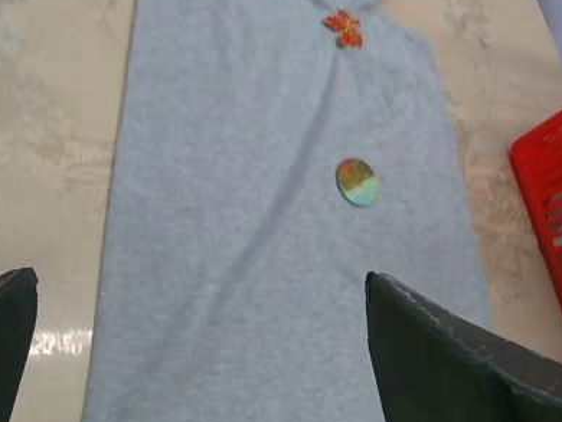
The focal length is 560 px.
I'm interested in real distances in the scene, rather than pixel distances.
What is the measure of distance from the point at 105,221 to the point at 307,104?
0.733 feet

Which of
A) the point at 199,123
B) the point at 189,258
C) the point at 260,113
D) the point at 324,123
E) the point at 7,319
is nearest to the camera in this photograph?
the point at 7,319

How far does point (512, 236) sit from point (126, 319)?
42.8 centimetres

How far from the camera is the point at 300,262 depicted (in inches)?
17.11

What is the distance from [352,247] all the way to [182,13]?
0.785 feet

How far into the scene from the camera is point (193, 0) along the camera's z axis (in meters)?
0.469

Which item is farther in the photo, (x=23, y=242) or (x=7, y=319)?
(x=23, y=242)

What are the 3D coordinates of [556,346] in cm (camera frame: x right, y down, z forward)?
(27.2, 13.4, 58.3)

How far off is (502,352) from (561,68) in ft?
2.776

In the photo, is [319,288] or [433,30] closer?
[319,288]

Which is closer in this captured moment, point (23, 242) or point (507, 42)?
point (23, 242)

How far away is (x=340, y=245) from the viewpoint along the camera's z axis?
46.4cm

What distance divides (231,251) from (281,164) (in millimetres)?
95

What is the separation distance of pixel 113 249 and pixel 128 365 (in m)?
0.073

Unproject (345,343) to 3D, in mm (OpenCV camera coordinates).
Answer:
(47, 99, 431)

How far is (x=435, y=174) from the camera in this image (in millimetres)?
570

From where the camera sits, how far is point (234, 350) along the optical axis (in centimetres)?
37.7

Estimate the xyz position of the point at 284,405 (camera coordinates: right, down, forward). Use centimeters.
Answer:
(0.2, 13.1, 38.4)

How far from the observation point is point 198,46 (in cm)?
45.4

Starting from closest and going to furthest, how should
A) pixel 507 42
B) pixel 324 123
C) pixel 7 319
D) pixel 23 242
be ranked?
1. pixel 7 319
2. pixel 23 242
3. pixel 324 123
4. pixel 507 42

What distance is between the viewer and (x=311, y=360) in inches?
16.12

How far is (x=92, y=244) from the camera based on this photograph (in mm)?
349

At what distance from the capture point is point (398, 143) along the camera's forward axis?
55.5cm
